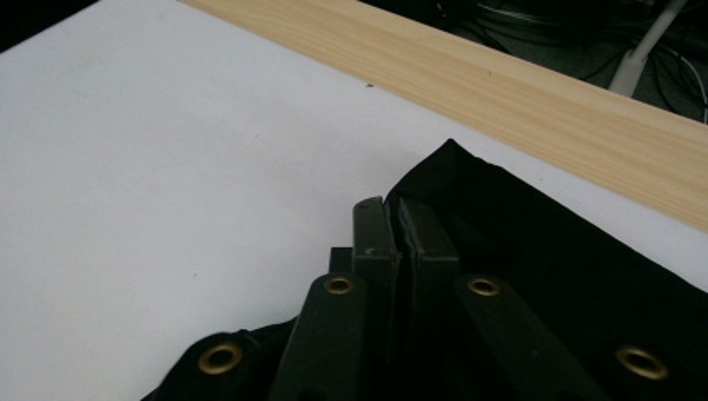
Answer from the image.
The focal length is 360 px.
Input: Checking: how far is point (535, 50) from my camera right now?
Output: The depth is 1250 millimeters.
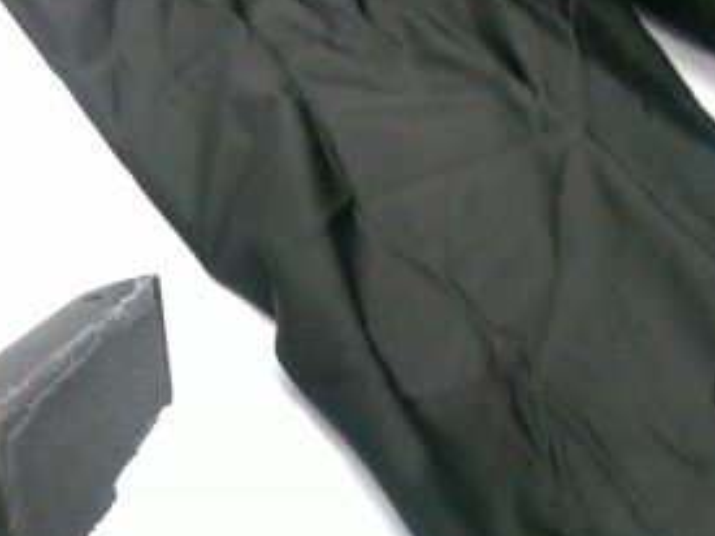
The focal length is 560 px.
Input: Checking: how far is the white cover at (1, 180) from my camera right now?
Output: The depth is 129 millimeters.
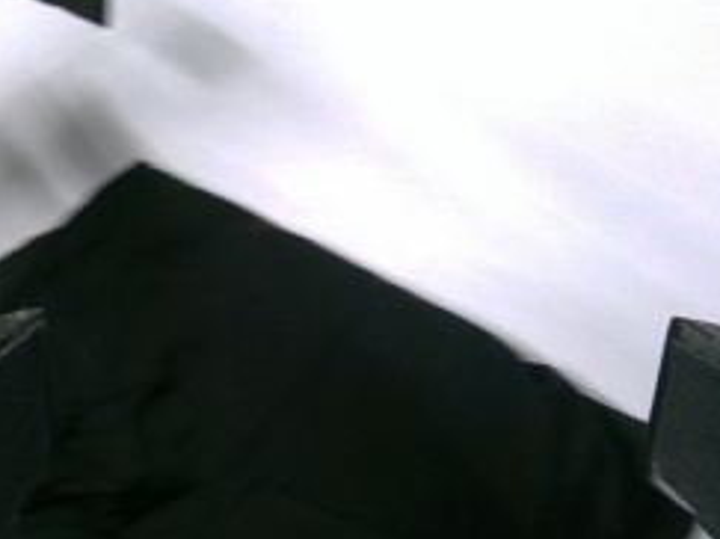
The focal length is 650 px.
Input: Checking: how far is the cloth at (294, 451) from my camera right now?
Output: The depth is 169 millimeters.
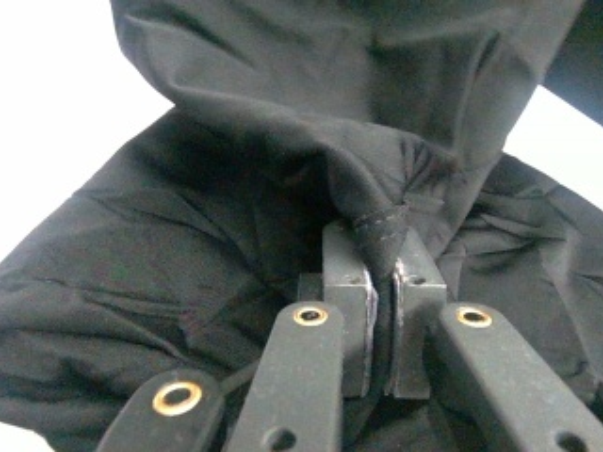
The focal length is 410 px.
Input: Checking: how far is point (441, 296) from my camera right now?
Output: The depth is 80 millimeters.
